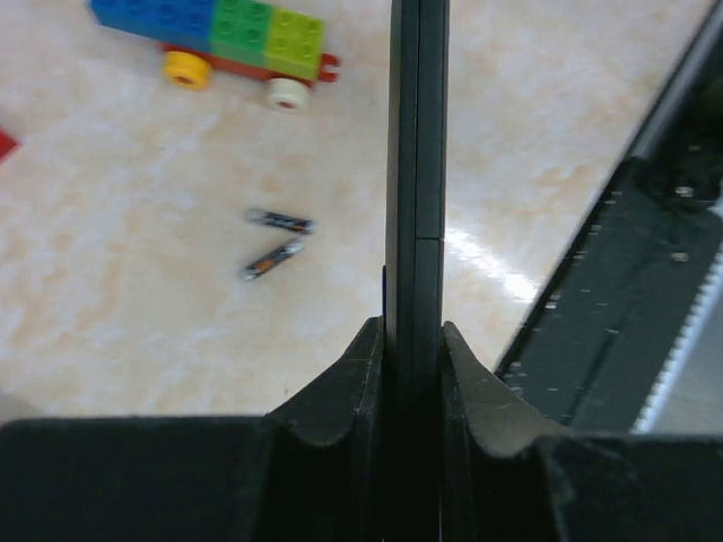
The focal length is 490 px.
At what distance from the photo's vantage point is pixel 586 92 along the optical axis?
385 mm

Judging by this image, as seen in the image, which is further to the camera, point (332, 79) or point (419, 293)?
point (332, 79)

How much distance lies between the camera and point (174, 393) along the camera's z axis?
12.71 inches

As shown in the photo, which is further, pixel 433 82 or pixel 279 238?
pixel 279 238

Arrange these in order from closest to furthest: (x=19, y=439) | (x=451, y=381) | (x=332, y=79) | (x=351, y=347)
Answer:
(x=19, y=439), (x=451, y=381), (x=351, y=347), (x=332, y=79)

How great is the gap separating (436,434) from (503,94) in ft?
1.100

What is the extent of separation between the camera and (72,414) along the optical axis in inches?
12.34

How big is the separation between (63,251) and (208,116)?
123mm

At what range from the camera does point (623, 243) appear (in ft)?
1.234

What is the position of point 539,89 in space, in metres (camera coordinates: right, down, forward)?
(0.143, -0.146, 0.378)

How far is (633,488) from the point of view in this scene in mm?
30

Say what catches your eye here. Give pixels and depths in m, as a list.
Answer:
- remote control [418, 169]: 0.102 m

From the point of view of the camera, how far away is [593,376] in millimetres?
363

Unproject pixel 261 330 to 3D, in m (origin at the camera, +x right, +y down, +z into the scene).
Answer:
(-0.065, 0.039, 0.333)

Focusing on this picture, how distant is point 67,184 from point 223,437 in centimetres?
34.1

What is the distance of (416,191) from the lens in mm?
102

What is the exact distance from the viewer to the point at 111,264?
322 millimetres

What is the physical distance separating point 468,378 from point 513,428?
0.98 inches
